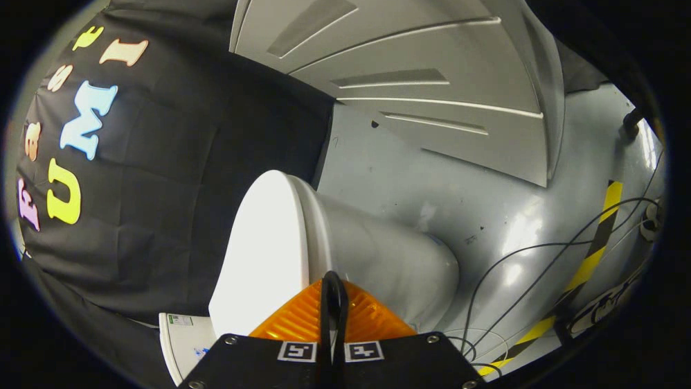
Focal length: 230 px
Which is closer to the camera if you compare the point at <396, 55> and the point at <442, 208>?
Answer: The closer one is the point at <396, 55>.
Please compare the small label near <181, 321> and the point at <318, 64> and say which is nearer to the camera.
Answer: The point at <318, 64>, by the look of it.
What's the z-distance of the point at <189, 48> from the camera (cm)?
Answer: 64.2 centimetres from the camera.
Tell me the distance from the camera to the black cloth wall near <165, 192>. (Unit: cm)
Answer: It's about 71.7 centimetres away.
